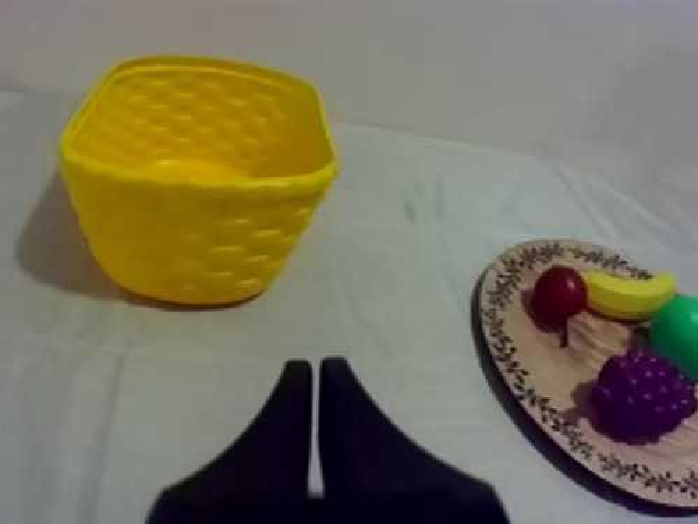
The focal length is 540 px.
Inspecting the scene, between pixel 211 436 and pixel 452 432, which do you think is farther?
pixel 452 432

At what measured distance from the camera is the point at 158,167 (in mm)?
508

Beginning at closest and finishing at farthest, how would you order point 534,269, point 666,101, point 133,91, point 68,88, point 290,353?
1. point 290,353
2. point 133,91
3. point 534,269
4. point 68,88
5. point 666,101

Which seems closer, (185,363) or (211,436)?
(211,436)

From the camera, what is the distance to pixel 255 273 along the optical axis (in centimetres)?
37.6

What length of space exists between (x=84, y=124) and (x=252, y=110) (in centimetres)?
19.2

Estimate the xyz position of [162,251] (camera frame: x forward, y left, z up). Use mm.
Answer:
(336, 121, 7)

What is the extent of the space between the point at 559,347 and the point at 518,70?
1.404 ft

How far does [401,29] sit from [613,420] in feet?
1.710

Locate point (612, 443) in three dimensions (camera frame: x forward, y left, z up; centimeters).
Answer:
(35.7, -20.2, -13.6)

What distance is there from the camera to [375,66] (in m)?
0.668

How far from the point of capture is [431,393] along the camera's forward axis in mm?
374

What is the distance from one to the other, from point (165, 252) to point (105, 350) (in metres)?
0.080

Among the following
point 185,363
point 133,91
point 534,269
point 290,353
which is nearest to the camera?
point 185,363

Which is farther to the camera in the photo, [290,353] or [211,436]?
[290,353]

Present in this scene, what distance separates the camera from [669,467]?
347 mm

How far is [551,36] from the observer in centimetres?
67.1

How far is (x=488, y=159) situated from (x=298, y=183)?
459 millimetres

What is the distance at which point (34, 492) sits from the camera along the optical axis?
24.2cm

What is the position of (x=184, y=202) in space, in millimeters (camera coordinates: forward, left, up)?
(308, 97, 35)

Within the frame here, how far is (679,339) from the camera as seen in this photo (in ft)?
1.384

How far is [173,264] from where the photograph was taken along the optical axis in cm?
34.6

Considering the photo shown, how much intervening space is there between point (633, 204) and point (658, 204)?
0.259 feet
